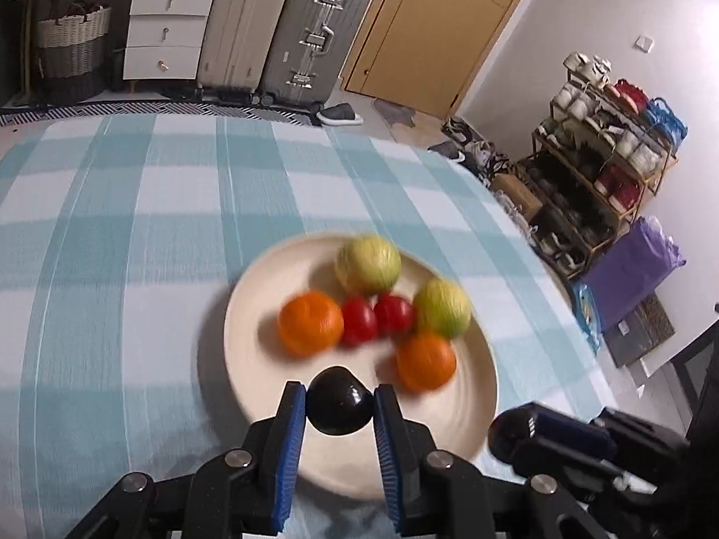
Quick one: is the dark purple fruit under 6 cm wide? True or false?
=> true
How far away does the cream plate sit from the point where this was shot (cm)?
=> Roughly 23.1 cm from the viewpoint.
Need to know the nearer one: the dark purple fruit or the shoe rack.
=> That would be the dark purple fruit.
